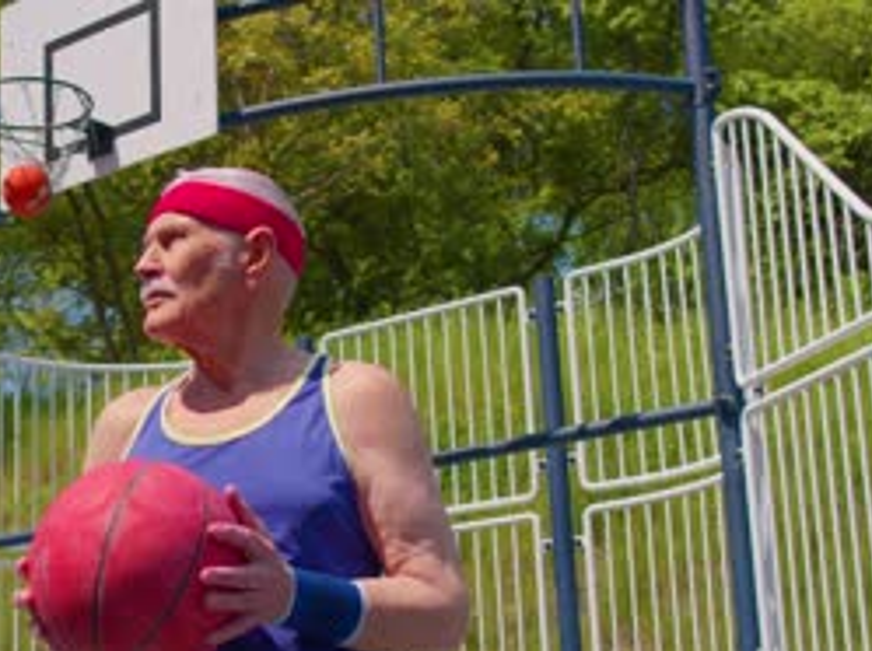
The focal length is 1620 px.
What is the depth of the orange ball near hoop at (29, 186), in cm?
525.8
